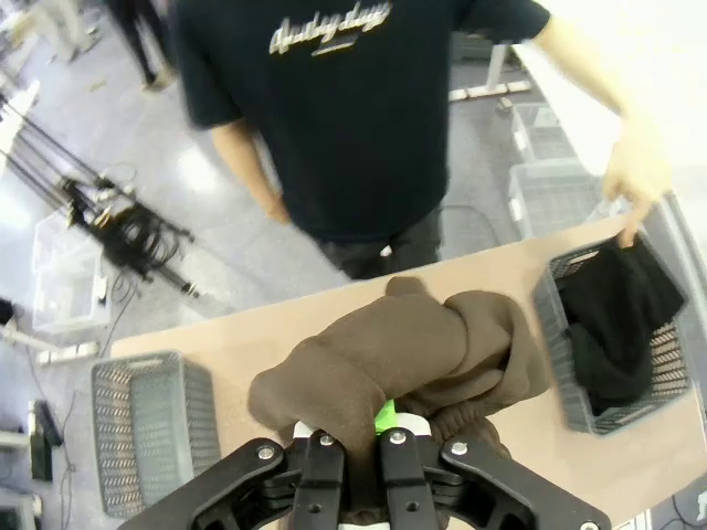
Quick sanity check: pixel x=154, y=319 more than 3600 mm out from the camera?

Nope

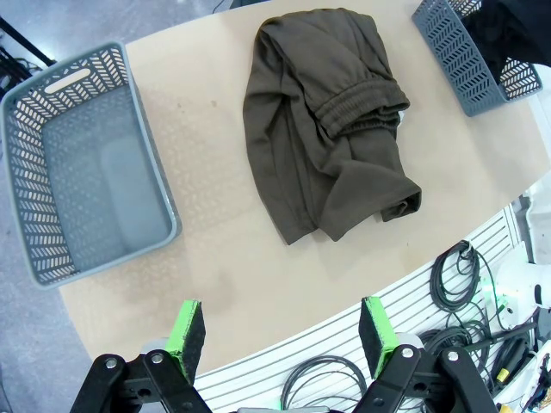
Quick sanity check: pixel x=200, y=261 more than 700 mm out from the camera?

Nope

